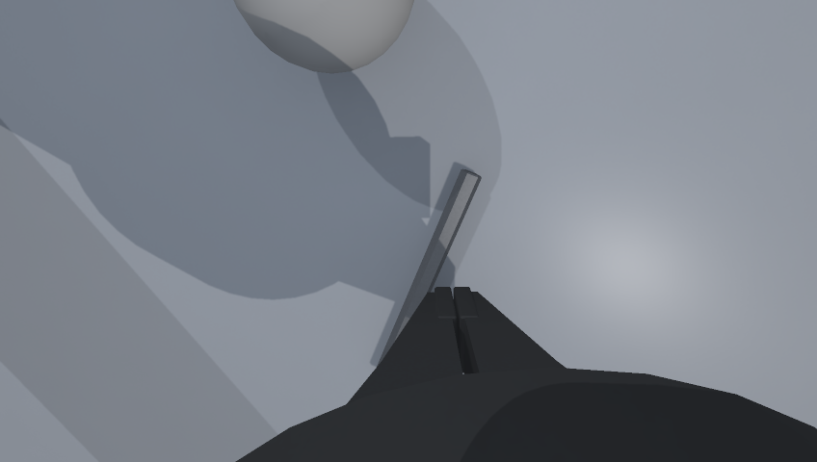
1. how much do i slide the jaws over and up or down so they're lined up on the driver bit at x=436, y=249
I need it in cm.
0.5 centimetres to the left / 2.0 centimetres up
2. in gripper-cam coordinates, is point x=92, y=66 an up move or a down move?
up
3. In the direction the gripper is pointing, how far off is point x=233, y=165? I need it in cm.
0.9 centimetres
